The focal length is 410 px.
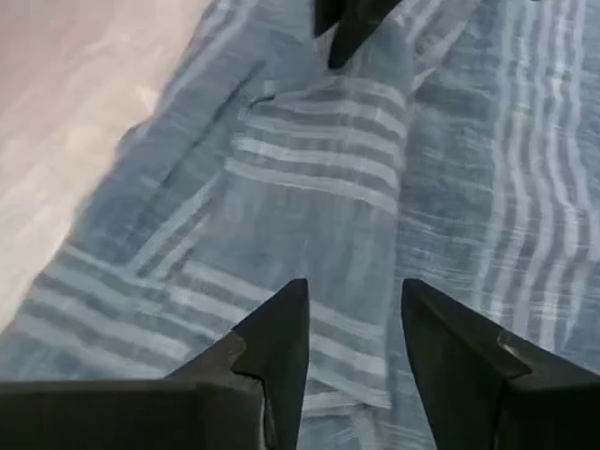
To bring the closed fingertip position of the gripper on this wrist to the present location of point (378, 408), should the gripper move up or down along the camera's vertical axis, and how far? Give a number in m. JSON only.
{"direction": "down", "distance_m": 0.080}

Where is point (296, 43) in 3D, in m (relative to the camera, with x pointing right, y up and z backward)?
(-0.002, 0.138, -0.309)

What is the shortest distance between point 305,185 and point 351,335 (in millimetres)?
95

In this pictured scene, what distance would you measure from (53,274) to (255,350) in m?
0.208

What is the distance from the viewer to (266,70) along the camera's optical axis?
295mm

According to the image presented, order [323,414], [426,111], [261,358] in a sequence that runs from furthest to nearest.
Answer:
[426,111] → [323,414] → [261,358]

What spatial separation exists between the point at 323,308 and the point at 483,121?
192 mm

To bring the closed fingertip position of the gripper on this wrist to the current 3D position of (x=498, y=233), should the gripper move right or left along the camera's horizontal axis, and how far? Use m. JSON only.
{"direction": "right", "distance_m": 0.115}

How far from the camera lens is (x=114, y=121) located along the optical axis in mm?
282

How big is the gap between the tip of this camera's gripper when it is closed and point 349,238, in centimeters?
13.4

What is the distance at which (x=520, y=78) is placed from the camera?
0.322 metres

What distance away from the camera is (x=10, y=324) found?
21.7 cm

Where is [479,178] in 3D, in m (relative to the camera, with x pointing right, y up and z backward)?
(0.125, 0.033, -0.275)

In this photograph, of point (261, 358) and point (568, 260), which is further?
point (568, 260)

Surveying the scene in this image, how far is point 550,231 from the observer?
0.845 ft

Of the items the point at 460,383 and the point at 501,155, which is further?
the point at 501,155

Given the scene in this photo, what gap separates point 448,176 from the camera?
27.5cm

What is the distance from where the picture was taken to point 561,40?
0.343 meters

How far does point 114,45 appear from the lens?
301 millimetres

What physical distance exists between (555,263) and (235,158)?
0.217 metres

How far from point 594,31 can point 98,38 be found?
417 mm

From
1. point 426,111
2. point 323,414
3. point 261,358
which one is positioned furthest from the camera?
point 426,111

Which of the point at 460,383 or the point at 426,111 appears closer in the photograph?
the point at 460,383

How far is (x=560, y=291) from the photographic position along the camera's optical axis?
250mm

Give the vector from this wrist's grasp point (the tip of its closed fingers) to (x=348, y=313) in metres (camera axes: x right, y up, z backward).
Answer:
(0.012, -0.029, -0.118)

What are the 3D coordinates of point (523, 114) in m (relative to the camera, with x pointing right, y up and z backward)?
(0.174, 0.086, -0.307)

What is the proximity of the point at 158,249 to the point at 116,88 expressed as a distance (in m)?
0.129
